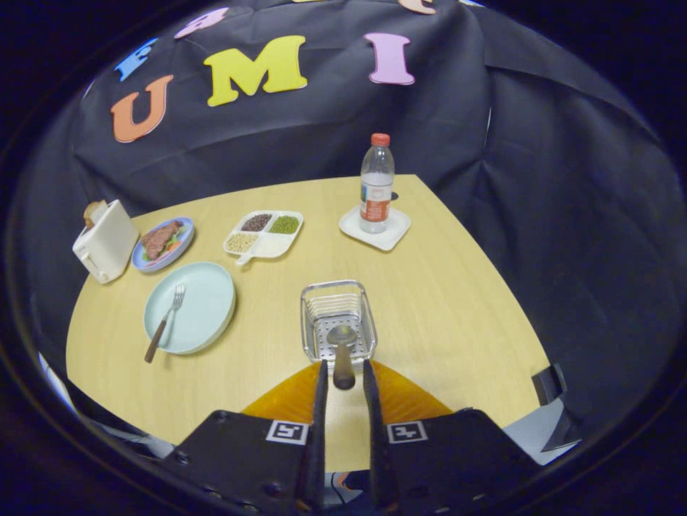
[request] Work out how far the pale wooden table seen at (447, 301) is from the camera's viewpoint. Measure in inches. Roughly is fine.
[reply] The depth is 14 inches.
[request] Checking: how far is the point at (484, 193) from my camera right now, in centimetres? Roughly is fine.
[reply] About 79 centimetres from the camera.
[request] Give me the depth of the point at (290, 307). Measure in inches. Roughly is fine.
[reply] 14 inches.
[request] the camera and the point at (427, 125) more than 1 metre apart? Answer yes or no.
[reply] No
